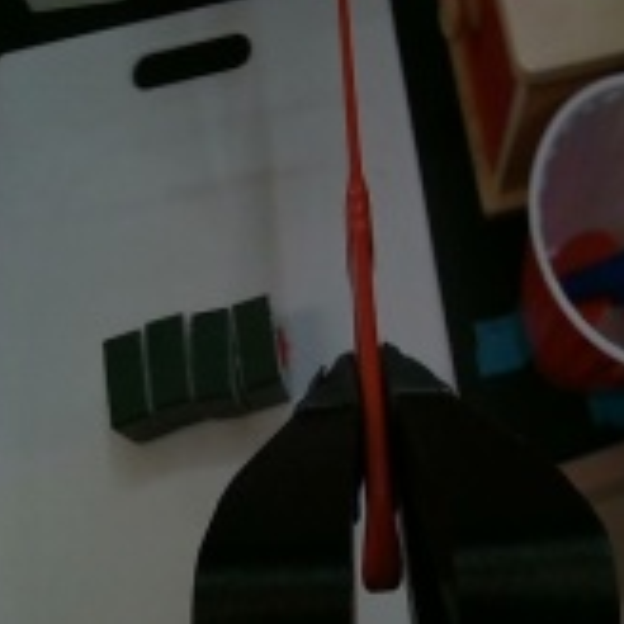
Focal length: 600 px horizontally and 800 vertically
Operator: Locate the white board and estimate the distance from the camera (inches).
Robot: (81, 245), 15 inches
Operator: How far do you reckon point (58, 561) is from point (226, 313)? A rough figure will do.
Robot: Estimated: 5 inches.
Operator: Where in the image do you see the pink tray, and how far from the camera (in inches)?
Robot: I can't find the pink tray in this picture.
